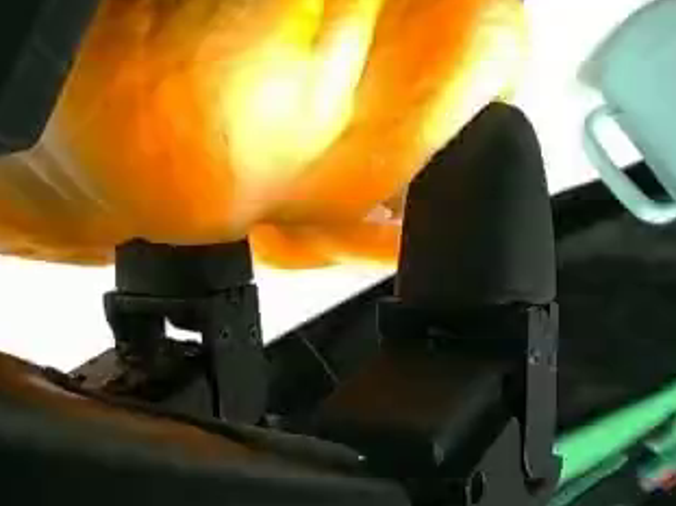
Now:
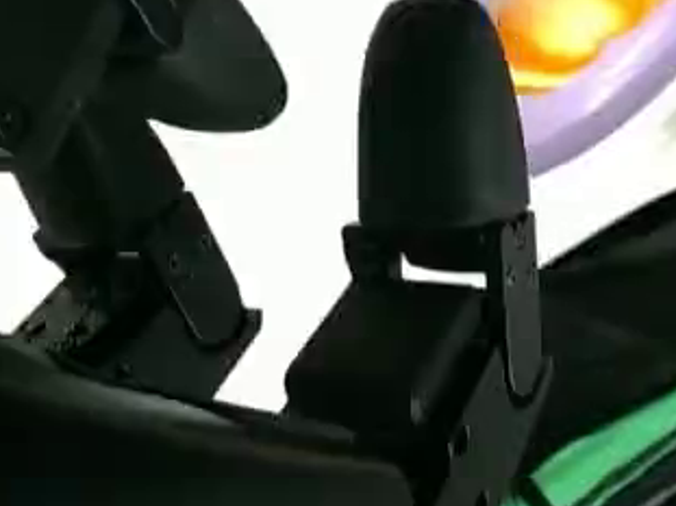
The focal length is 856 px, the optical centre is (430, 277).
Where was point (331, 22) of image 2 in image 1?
out of view
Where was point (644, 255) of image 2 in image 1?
[572, 259]
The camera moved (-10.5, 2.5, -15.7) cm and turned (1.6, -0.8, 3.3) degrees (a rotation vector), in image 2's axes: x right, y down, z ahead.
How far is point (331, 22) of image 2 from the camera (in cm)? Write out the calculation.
Same point in image 1: out of view, so can't triangulate
Estimated depth ≈ 30.9 cm
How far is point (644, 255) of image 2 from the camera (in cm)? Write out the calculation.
Same point in image 1: (572, 259)
Lens distortion: small
With the camera's turn undone = (572, 259) rotated by (-1.6, 0.8, -3.3) degrees = (584, 274)
Parallax in x = 584 − 644 = -60 px
Pixels from centre = 584 − 430 = 154 px
Depth = (focal length × move right − pixels from centre × move ahead) ÷ parallax = (856 × (-10.5) − 154 × (-15.7)) ÷ (-60) = (-8988 − (-2417.8)) ÷ (-60) = -6570.2 ÷ (-60) = 109.5 cm
